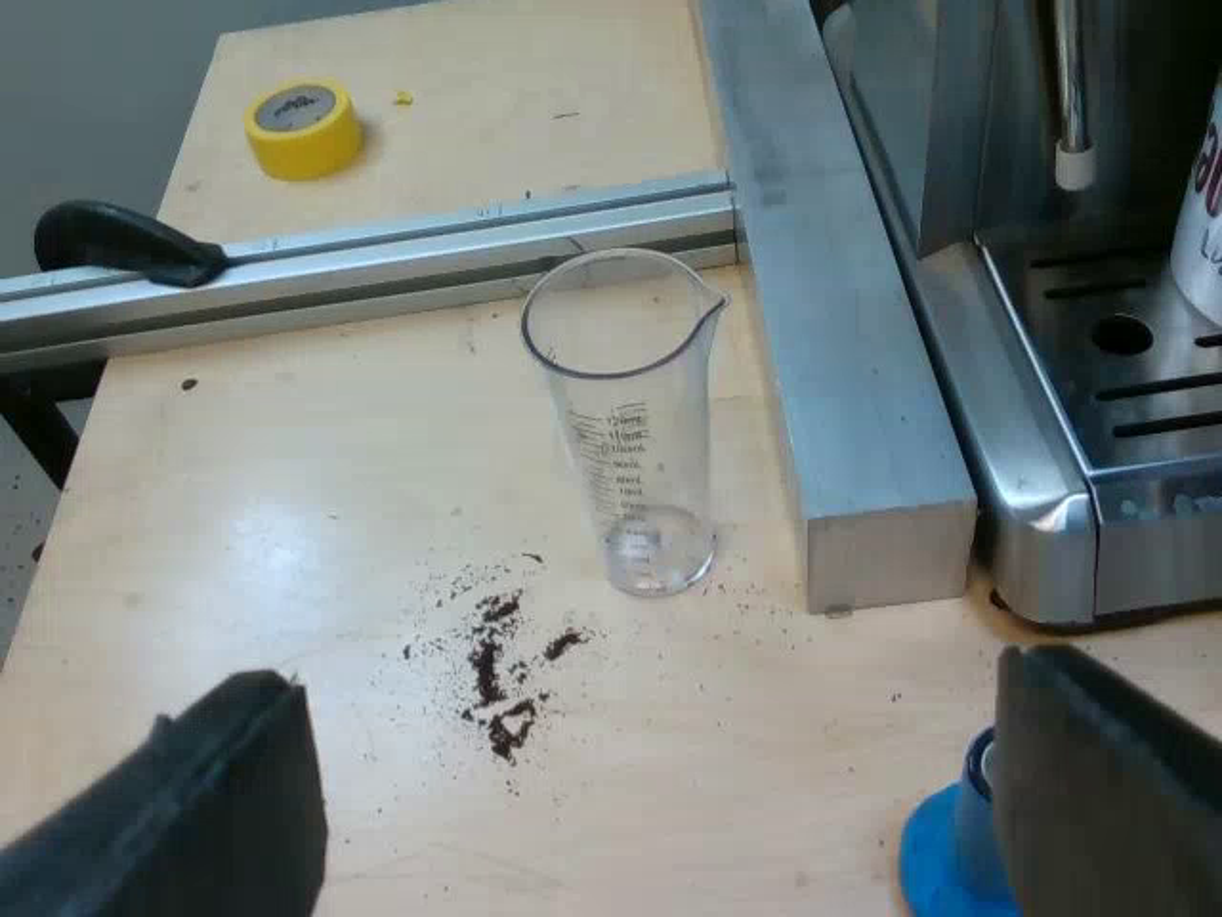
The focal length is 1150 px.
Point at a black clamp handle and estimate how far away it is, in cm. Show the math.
Location: (115, 239)
Opposite edges: (34, 231), (225, 255)
Span in pixels = √((225 − 34)² + (255 − 231)²) = 193 px
Real span ≈ 8.7 cm
Depth = focal length × real span / span in pixels = 1150 × 8.7 / 193 = 51.8 cm
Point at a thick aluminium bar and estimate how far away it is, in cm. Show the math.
Location: (841, 325)
Opposite edges: (757, 311), (901, 285)
Span in pixels = √((901 − 757)² + (311 − 285)²) = 146 px
Real span ≈ 5.1 cm
Depth = focal length × real span / span in pixels = 1150 × 5.1 / 146 = 40.2 cm
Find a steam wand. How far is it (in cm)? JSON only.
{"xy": [1077, 107], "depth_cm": 36.7}
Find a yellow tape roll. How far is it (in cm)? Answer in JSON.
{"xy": [304, 128], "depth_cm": 57.8}
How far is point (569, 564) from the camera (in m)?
0.414
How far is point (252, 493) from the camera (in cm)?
45.8
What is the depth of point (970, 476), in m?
0.362
